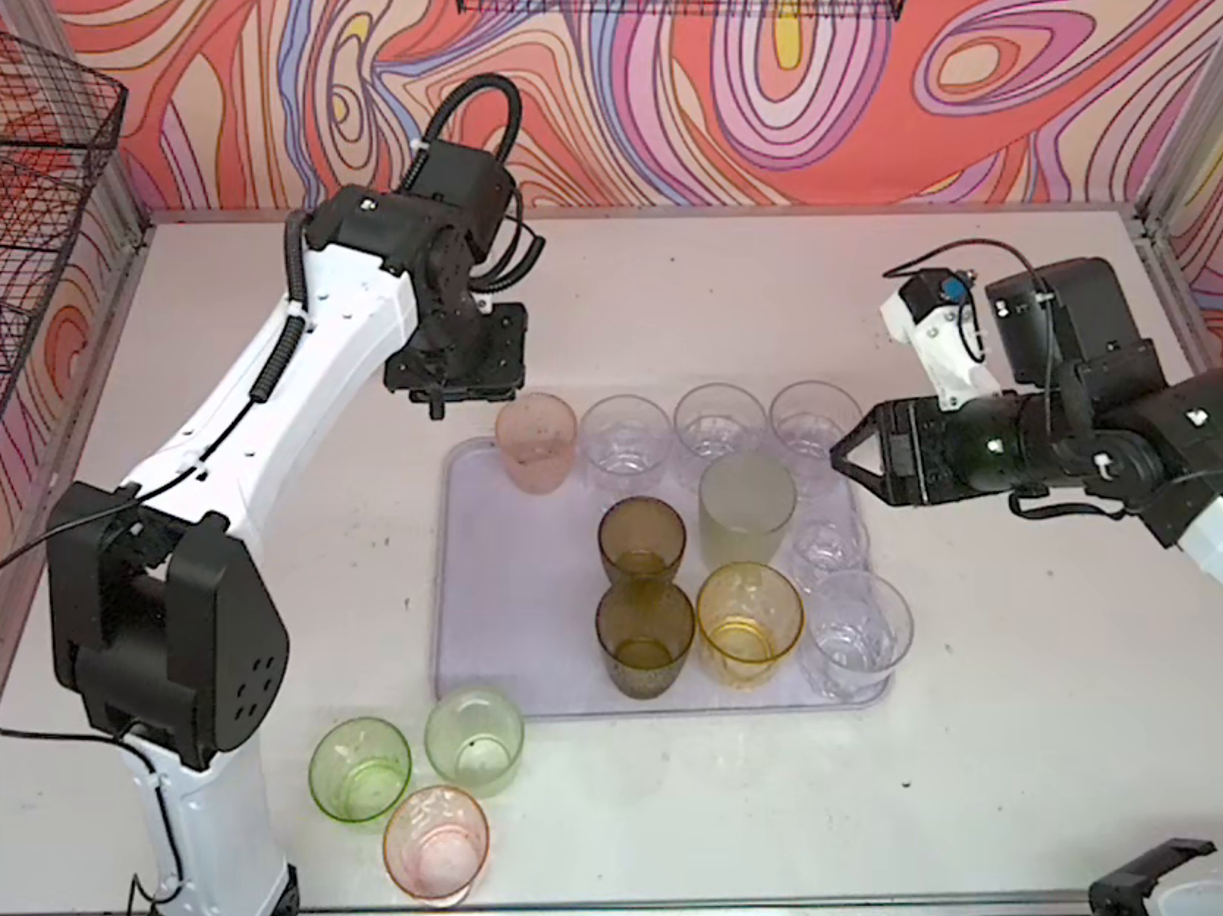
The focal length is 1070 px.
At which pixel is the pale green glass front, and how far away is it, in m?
(750, 499), 0.875 m
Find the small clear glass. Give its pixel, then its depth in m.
(830, 543), 0.931 m
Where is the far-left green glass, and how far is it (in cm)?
(361, 767), 83.8 cm
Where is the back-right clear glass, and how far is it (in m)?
(804, 418), 0.986 m
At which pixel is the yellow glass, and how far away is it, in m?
(750, 617), 0.906 m
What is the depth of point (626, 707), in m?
0.868
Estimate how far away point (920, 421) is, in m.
0.658
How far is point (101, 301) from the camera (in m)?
1.208
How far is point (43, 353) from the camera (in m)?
1.092
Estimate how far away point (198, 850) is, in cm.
57.6
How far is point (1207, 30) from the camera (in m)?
1.097
